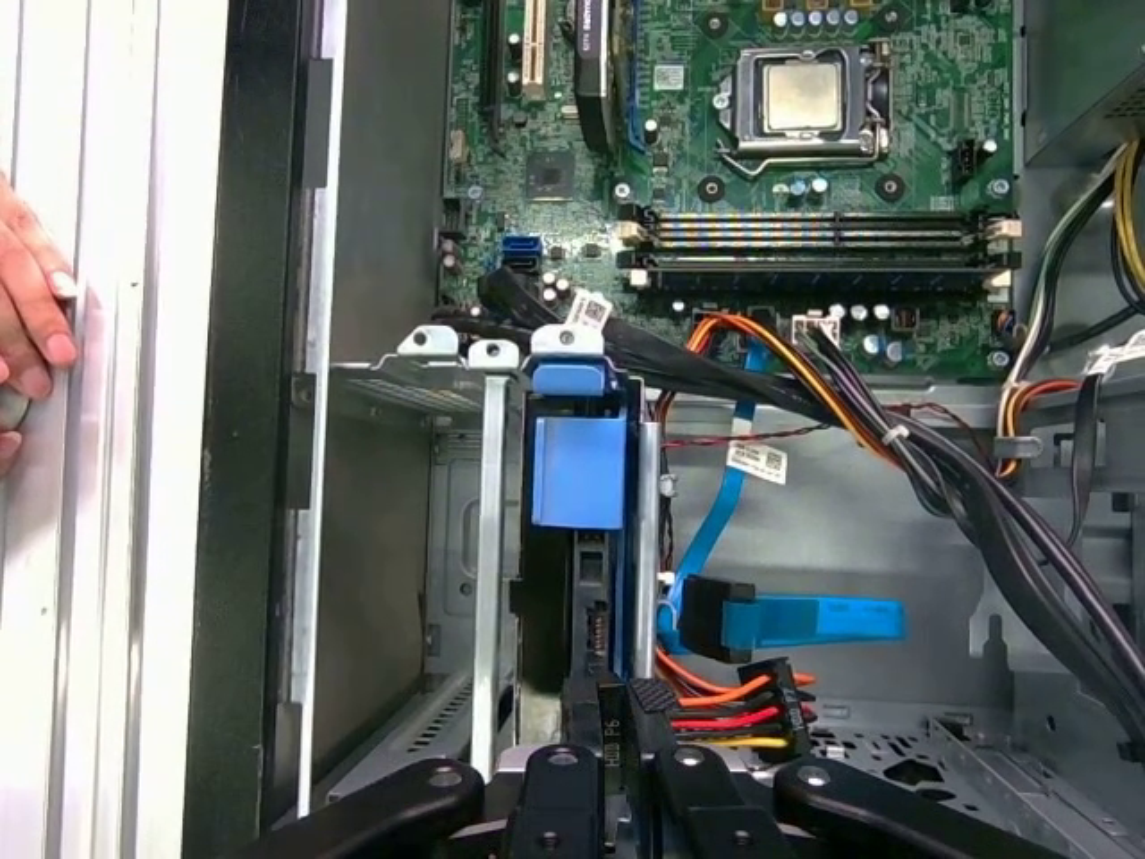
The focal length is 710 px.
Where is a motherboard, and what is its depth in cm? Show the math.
Pixel: (793, 165)
Opposite edges: (444, 190), (1017, 190)
Size in pixels = 1017 - 444 = 573 px
Actual size: about 24.6 cm
Distance = focal length * actual size / size in pixels = 710 * 24.6 / 573 = 30.5 cm
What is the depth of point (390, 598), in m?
0.275
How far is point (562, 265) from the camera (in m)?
0.314
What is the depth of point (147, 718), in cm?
34.9
